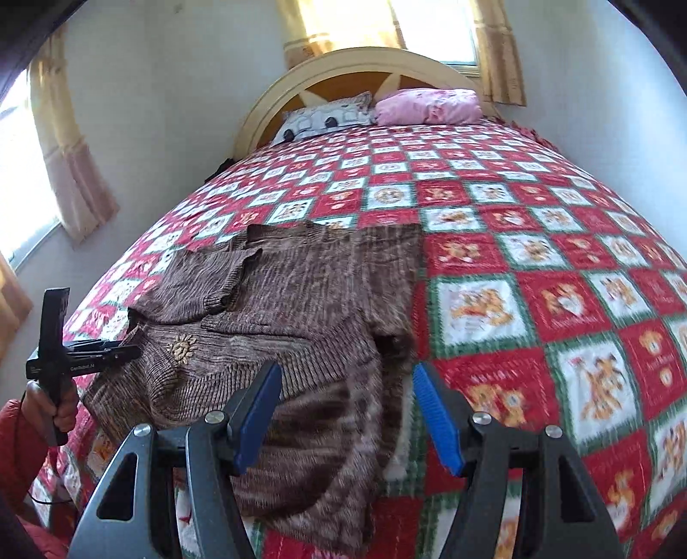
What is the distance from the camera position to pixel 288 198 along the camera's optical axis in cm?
53.3

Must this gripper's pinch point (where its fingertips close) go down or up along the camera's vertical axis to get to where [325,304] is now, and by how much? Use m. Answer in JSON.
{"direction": "up", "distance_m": 0.028}

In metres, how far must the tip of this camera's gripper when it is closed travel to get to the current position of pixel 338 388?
0.049

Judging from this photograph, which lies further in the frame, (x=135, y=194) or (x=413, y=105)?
(x=135, y=194)

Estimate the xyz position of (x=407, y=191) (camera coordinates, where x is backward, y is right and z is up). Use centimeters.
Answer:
(-44.1, 11.1, 18.9)

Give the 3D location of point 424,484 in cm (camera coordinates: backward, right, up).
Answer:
(-12.0, 4.6, -11.0)

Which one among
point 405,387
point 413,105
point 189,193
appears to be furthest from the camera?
point 189,193

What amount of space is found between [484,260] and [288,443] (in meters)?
0.260

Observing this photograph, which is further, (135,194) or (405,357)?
(135,194)

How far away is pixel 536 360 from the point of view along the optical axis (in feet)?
0.509

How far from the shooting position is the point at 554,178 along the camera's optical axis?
415 mm

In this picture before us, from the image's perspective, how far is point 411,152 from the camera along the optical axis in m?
0.644

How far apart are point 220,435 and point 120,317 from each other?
1.602 ft

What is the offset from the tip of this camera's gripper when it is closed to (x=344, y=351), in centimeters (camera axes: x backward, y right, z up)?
(-6.1, -0.2, -0.4)

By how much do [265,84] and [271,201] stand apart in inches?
59.84

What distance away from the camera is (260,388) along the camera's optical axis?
0.095 metres

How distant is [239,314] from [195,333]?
67mm

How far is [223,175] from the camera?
3.547 ft

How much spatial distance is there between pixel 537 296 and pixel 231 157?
2164 millimetres

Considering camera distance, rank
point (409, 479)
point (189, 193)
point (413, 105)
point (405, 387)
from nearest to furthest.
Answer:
1. point (409, 479)
2. point (405, 387)
3. point (413, 105)
4. point (189, 193)

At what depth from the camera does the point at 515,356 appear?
0.163m

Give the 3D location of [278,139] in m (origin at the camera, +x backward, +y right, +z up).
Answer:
(-1.352, -0.404, 0.940)

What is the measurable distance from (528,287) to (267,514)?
11.19 inches

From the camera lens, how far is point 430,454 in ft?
0.438

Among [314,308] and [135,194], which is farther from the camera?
[135,194]

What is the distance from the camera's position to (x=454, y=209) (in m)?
0.369

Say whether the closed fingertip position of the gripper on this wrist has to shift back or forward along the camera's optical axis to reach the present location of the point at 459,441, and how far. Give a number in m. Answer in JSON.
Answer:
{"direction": "back", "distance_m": 0.065}
